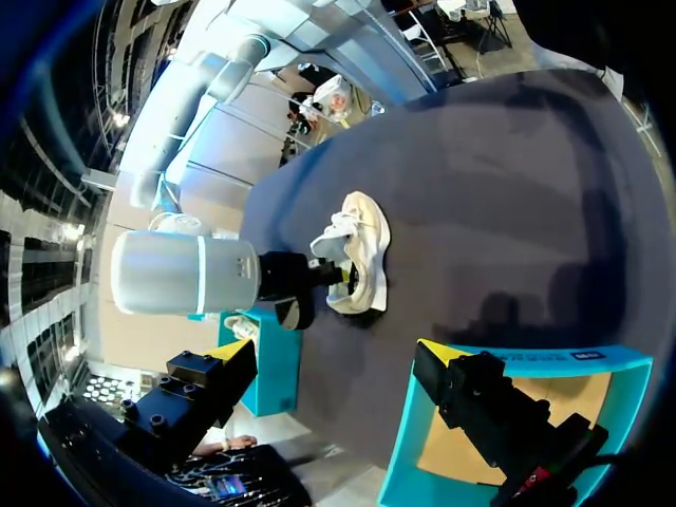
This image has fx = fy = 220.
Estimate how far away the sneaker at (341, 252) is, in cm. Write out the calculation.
Physical span ≈ 14.8 cm
Endpoints: (313, 252), (383, 252)
Span in the image = 383 - 313 = 70 px
Distance from the camera = focal length × physical span / span in the image = 220 × 14.8 / 70 = 46.5 cm
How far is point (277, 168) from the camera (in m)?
2.57
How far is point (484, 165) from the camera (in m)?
0.35
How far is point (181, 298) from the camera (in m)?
0.20
